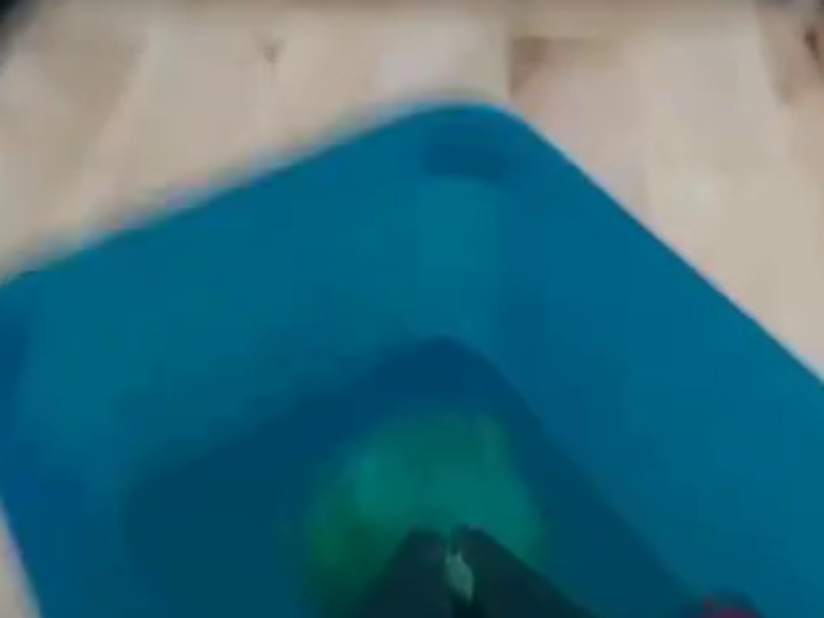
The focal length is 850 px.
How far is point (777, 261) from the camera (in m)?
0.249
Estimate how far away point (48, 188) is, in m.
0.289
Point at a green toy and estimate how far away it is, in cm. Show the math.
Position in the image: (425, 477)
Edges: (310, 541), (519, 476)
Size in the image = sqrt((519 - 310)**2 + (541 - 476)**2) = 219 px
Real size ~ 4.4 cm
Depth = focal length * real size / size in the image = 850 * 4.4 / 219 = 17.1 cm
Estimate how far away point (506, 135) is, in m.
0.195
